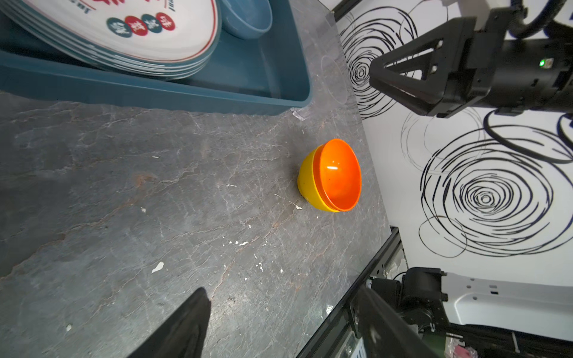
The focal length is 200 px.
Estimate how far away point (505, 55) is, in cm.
17.7
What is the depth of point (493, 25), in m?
0.165
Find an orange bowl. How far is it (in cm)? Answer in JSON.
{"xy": [335, 163], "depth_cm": 36.7}
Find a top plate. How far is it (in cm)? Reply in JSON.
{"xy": [148, 30], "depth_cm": 20.3}
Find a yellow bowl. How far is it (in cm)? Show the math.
Location: (307, 184)
Edges: (304, 160), (322, 210)
Apparent size = sqrt((322 - 304)**2 + (210 - 160)**2) = 53 px
Physical size ~ 8.3 cm
Distance from the camera = focal length * physical size / apparent size = 200 * 8.3 / 53 = 31.3 cm
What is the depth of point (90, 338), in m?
0.156
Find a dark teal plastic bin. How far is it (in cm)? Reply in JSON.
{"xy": [253, 78], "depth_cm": 33.3}
